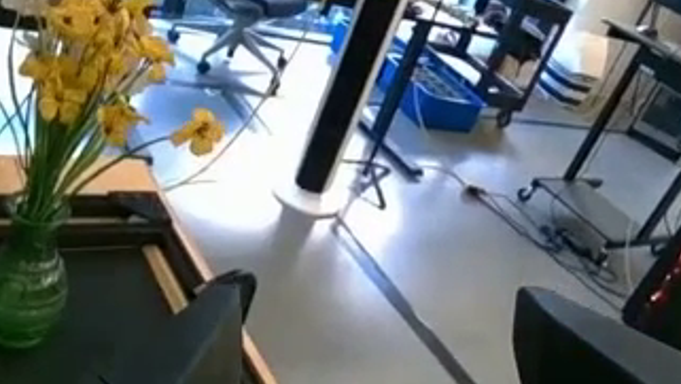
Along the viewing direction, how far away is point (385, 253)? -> Looks like 2.713 meters.
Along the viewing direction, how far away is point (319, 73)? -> Looks like 4.168 meters.
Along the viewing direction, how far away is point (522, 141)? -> Looks like 4.505 meters.
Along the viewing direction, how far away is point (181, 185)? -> Looks like 2.620 meters.
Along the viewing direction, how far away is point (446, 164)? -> Looks like 3.688 meters.
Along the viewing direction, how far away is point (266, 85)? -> Looks like 3.749 meters.
